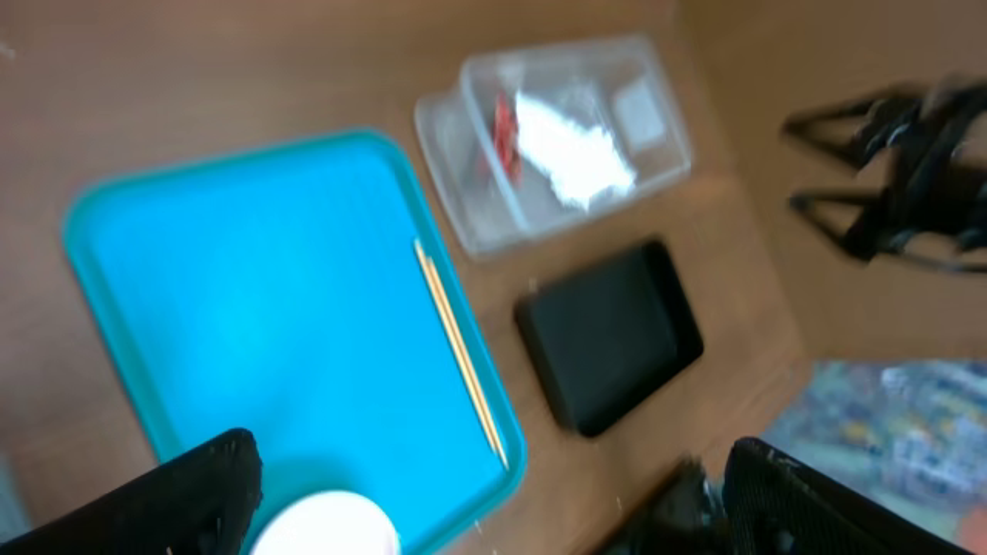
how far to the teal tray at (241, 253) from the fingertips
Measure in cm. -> 42.0 centimeters.
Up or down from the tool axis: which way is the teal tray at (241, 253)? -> Down.
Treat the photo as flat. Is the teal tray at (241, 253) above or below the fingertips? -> Above.
